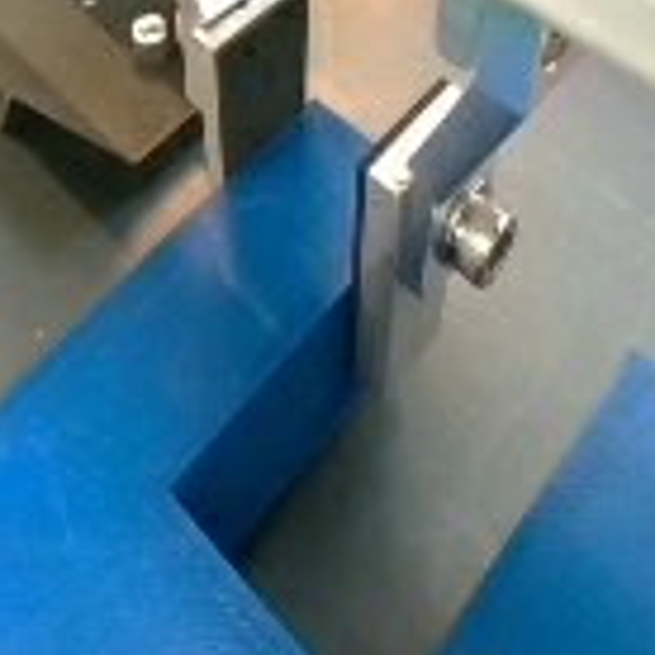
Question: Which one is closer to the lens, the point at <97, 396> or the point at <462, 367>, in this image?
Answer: The point at <97, 396>.

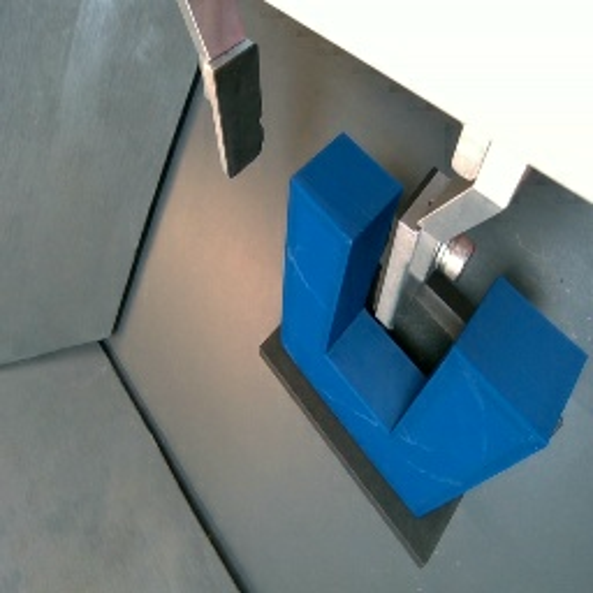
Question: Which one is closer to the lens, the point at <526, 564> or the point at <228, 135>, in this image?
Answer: The point at <228, 135>.

